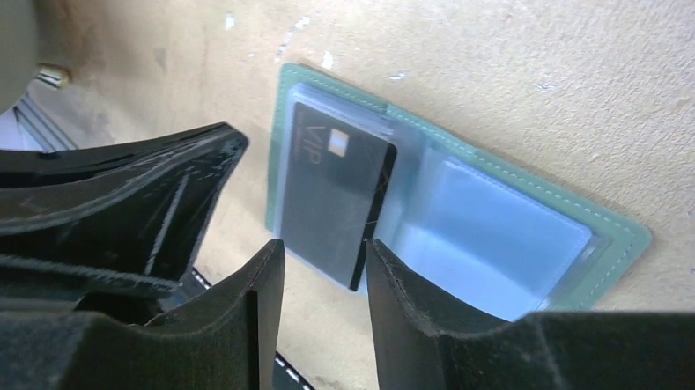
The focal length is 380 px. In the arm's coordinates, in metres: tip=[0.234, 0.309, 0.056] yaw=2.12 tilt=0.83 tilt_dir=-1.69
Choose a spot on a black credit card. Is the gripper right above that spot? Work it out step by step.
Black credit card: at (341, 161)
Spot straight below the gripper: (370, 219)
Error right in the picture ≈ -0.015 m
Error up in the picture ≈ 0.024 m
Picture right, in the arm's axes = (cos(yaw), sin(yaw)) = (cos(2.12), sin(2.12)) = (-0.522, 0.853)
Picture up, in the arm's axes = (-sin(yaw), cos(yaw)) = (-0.853, -0.522)
Move = error right · picture right + error up · picture up = -0.015 · (-0.522, 0.853) + 0.024 · (-0.853, -0.522) = (-0.013, -0.025) m
Goal = tip + move = (0.234, 0.309) + (-0.013, -0.025) = (0.221, 0.284) m
Distance to move = √((-0.013)² + (-0.025)²) = 0.028 m
Lined up (within 0.02 m)? 0.028 ≥ 0.02, so no
